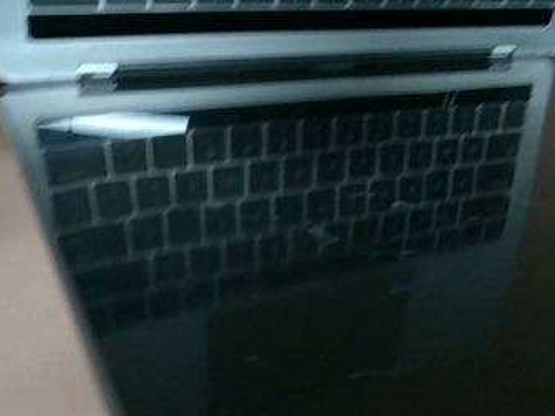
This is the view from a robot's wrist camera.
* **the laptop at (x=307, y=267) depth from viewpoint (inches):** 6.6
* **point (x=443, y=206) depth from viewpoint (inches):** 8.1
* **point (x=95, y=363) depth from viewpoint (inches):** 5.1
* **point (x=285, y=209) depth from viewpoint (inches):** 7.5
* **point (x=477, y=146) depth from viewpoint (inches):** 9.8
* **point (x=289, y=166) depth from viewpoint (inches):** 8.5
